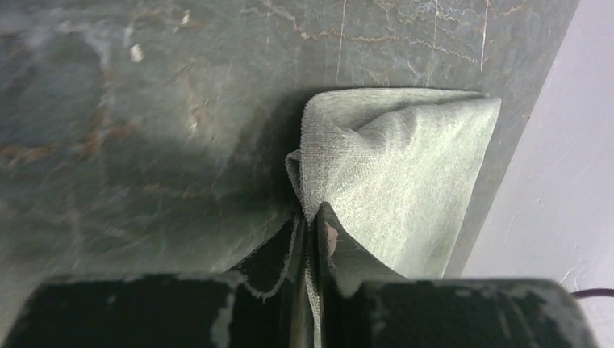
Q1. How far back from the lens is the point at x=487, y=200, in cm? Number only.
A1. 53.4

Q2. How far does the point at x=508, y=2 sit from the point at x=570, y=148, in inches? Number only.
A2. 15.4

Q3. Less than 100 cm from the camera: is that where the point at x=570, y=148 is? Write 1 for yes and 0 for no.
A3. 1

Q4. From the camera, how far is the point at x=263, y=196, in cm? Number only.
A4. 13.9

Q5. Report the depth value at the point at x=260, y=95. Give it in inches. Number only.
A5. 4.6

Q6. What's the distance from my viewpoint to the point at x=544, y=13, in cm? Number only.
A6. 37.3

